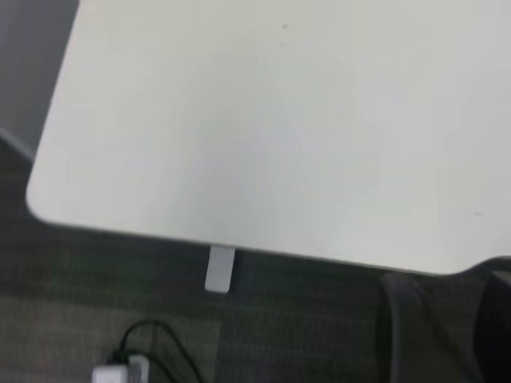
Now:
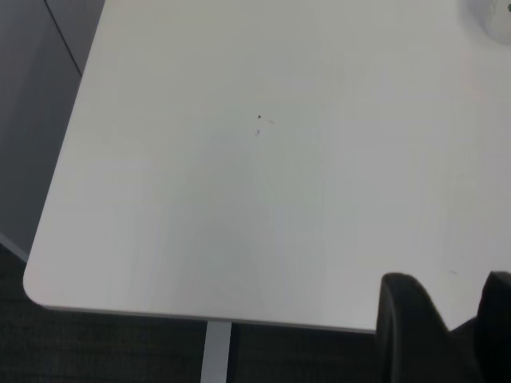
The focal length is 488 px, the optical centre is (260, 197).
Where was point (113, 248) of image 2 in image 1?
[121, 166]
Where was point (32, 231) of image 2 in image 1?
[37, 131]
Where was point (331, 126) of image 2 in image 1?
[361, 43]
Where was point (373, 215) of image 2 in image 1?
[397, 147]
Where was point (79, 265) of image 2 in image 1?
[85, 182]
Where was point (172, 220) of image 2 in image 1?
[182, 140]
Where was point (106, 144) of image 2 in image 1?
[112, 49]
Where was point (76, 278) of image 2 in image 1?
[82, 195]
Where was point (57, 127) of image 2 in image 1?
[60, 19]
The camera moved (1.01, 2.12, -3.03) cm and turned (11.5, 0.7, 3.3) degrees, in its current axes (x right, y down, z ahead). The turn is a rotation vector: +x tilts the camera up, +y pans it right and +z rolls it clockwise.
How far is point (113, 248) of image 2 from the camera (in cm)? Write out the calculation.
Same point in image 1: (121, 166)
Lens distortion: small
Corrected for the turn = (121, 166) rotated by (-11.5, -0.7, -3.3) degrees = (114, 273)
Shift in y = 273 − 248 = 25 px
Pixels from centre = 273 − 197 = 76 px
Depth = (focal length × move down − pixels from centre × move ahead) ÷ shift = (488 × 2.12 − 76 × (-3.03)) ÷ 25 = (1034.56 − (-230.28)) ÷ 25 = 1264.84 ÷ 25 = 50.6 cm
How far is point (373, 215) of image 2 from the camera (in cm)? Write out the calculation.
Same point in image 1: (397, 147)
Lens distortion: small
Corrected for the turn = (397, 147) rotated by (-11.5, -0.7, -3.3) degrees = (390, 238)
Shift in y = 238 − 215 = 23 px
Pixels from centre = 238 − 197 = 41 px
Depth = (focal length × move down − pixels from centre × move ahead) ÷ shift = (488 × 2.12 − 41 × (-3.03)) ÷ 23 = (1034.56 − (-124.23)) ÷ 23 = 1158.79 ÷ 23 = 50.4 cm
